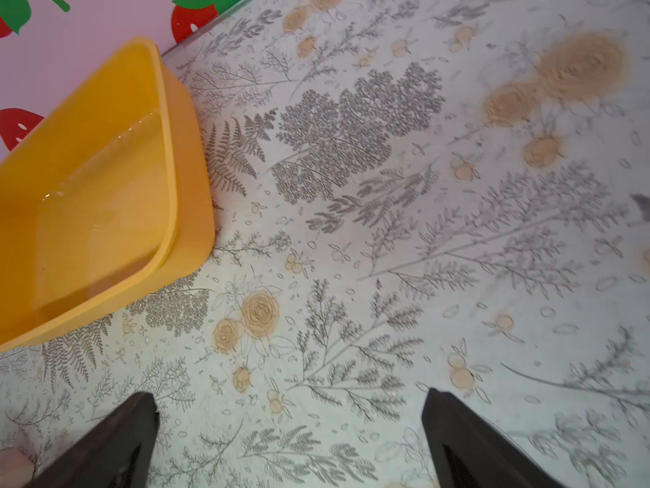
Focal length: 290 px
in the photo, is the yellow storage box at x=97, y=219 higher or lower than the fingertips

Higher.

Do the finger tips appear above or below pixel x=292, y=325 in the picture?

Below.

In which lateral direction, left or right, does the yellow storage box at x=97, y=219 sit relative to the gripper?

left

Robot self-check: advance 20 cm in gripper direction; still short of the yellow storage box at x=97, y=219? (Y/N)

Y.

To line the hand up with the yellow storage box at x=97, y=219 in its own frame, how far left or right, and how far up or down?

Left by 26.4 cm; down by 5.2 cm.

